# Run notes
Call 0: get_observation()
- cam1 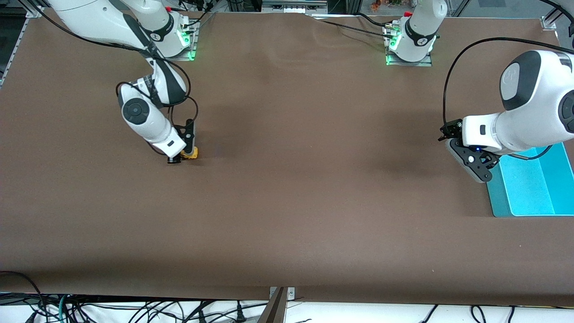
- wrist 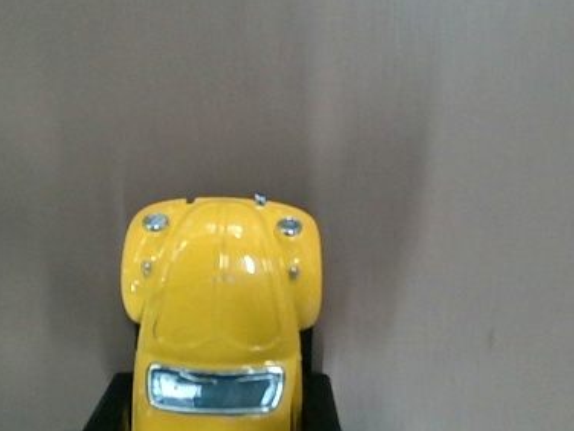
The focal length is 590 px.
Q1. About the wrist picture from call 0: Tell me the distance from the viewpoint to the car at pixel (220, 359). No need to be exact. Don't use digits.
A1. thirteen centimetres

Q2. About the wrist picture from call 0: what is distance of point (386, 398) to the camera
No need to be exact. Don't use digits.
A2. sixteen centimetres

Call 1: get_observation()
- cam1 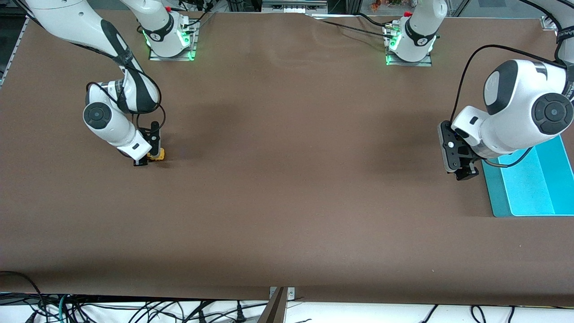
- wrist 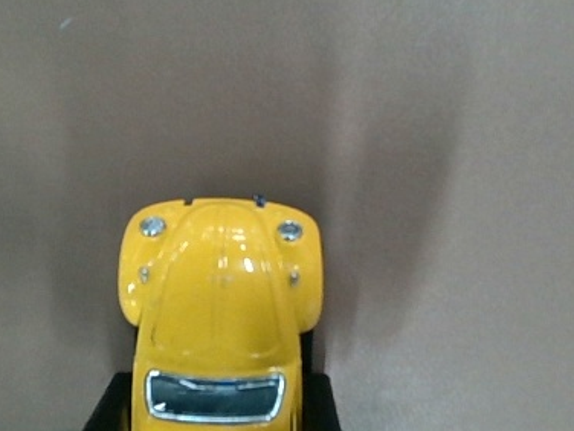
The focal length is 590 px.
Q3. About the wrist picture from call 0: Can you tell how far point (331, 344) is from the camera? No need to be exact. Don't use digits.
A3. fifteen centimetres

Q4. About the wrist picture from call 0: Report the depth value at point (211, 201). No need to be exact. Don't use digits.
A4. thirteen centimetres

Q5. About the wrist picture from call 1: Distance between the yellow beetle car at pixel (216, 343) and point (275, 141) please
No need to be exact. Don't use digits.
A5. five centimetres

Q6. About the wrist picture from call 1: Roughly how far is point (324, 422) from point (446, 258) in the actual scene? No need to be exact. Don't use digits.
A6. five centimetres

